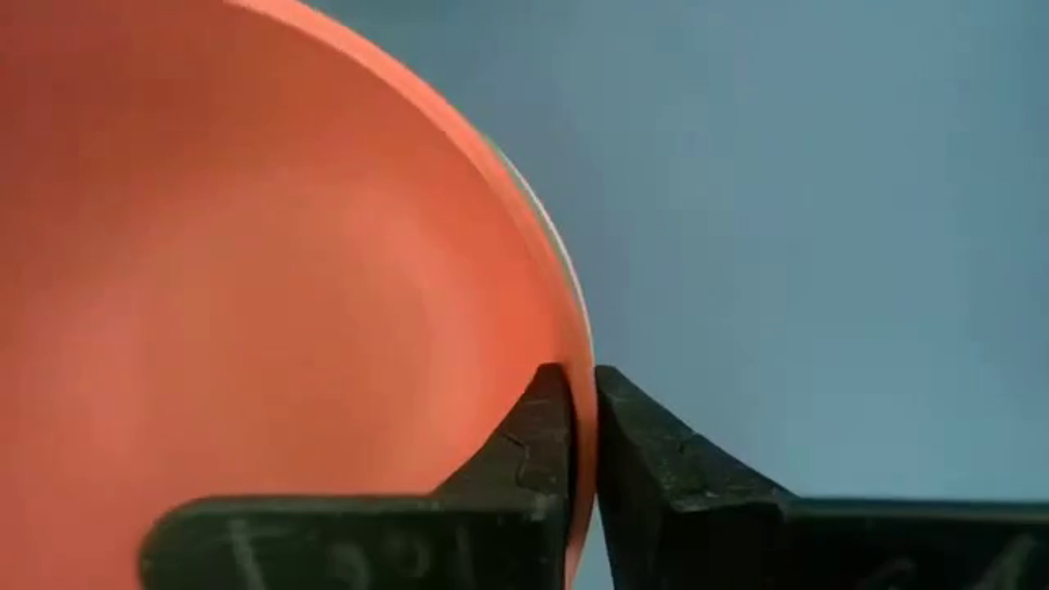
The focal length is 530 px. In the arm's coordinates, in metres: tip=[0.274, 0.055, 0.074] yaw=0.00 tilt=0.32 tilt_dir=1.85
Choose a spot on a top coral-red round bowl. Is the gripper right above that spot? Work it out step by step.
Top coral-red round bowl: pixel (248, 281)
Where the gripper would land: (574, 345)
Error right in the picture: about -0.076 m
Error up in the picture: about 0.021 m
Picture right, in the arm's axes = (cos(yaw), sin(yaw)) = (cos(0.00), sin(0.00)) = (1.000, 0.000)
Picture up, in the arm's axes = (-sin(yaw), cos(yaw)) = (0.000, 1.000)
Move = error right * picture right + error up * picture up = -0.076 * (1.000, 0.000) + 0.021 * (0.000, 1.000) = (-0.076, 0.021) m
Target = tip + move = (0.274, 0.055) + (-0.076, 0.021) = (0.198, 0.076) m
Length of the move = sqrt((-0.076)^2 + 0.021^2) = 0.079 m
Lined up (within 0.02 m)? 0.079 >= 0.02, so no
